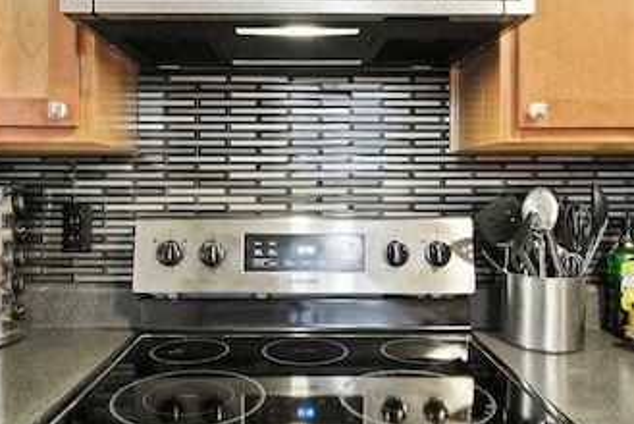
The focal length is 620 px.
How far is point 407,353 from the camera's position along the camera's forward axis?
4.44 feet

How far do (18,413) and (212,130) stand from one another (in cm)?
78

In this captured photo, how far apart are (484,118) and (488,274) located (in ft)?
1.45

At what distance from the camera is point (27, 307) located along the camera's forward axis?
1.50 meters

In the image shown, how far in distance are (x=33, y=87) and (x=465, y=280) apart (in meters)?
1.02

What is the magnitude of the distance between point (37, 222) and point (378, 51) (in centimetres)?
92

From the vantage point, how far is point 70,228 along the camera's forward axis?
4.93ft

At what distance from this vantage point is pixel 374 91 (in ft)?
4.99

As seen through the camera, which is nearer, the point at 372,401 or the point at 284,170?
the point at 372,401

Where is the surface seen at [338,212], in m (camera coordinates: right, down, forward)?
(0.05, 0.00, 1.54)

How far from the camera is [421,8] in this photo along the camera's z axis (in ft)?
3.47

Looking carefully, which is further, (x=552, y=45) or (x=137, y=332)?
(x=137, y=332)

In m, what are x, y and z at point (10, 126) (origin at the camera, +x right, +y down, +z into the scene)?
(-0.60, -0.17, 1.18)

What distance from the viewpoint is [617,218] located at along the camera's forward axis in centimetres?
157

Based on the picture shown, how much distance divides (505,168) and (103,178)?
100cm

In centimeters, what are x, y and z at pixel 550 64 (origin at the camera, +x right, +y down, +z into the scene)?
(45, -29, 120)

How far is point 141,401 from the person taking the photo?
1066 mm

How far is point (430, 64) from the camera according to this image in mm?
1488

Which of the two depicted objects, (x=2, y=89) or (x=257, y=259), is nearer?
(x=2, y=89)

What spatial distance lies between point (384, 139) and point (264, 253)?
0.41 metres

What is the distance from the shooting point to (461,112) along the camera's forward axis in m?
1.47
